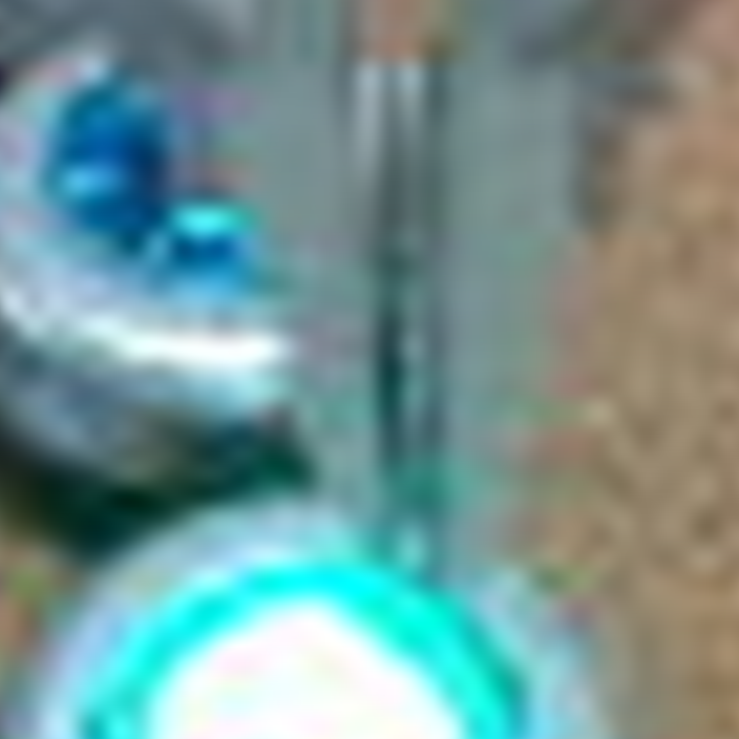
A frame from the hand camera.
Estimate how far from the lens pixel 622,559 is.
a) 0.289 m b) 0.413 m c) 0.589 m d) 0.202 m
a
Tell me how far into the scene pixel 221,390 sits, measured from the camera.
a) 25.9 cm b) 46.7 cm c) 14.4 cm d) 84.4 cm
a
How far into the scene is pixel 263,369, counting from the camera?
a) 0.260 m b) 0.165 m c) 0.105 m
a
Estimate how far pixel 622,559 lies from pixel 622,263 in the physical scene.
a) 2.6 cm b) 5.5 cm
b
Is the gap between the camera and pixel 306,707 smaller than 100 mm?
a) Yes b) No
b
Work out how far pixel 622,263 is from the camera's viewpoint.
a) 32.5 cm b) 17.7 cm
a
